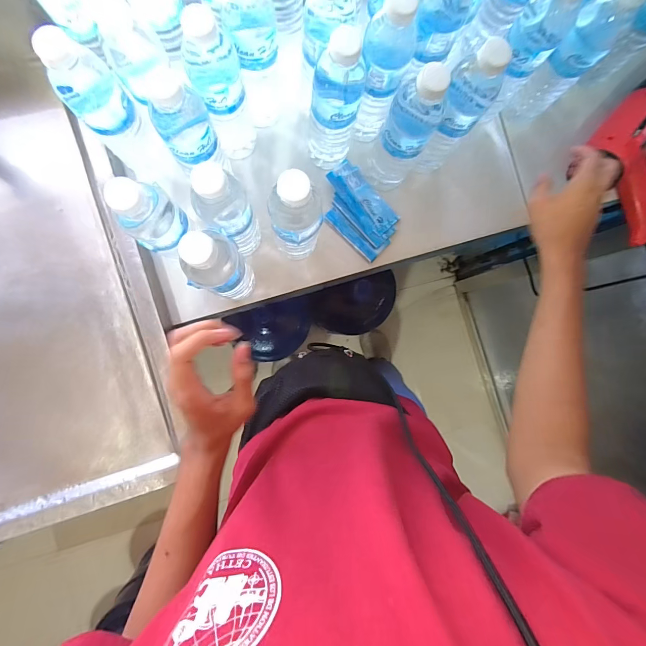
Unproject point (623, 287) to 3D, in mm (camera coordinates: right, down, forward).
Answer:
(1364, -160, 1605)

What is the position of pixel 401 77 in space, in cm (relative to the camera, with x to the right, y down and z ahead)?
(9.1, -28.6, 41.3)

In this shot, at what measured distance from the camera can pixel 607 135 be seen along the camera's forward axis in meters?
0.519

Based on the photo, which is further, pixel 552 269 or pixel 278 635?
pixel 552 269

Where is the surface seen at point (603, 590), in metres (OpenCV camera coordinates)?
(0.160, 0.152, 0.200)

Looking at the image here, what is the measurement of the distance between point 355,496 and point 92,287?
1.432 feet

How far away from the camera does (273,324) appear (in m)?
0.968

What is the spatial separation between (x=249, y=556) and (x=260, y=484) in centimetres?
8.9

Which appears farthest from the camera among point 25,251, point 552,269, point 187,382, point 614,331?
point 614,331

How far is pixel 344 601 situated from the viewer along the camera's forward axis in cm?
20.5

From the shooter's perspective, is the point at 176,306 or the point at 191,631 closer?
the point at 191,631

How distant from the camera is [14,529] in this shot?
1.514 ft

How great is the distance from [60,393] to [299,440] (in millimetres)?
337

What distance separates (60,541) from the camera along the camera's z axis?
1267 mm

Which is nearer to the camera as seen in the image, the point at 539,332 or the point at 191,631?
the point at 191,631

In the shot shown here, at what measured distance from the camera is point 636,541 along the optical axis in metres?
0.238

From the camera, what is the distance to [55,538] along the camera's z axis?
1.252 meters

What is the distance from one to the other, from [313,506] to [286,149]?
0.486m

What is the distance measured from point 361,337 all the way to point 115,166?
0.992 metres

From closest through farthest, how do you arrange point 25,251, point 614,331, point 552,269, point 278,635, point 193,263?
point 278,635
point 193,263
point 552,269
point 25,251
point 614,331

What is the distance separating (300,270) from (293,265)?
1.3 centimetres

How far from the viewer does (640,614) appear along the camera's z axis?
0.599 ft

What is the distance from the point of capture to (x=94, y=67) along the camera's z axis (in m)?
0.356
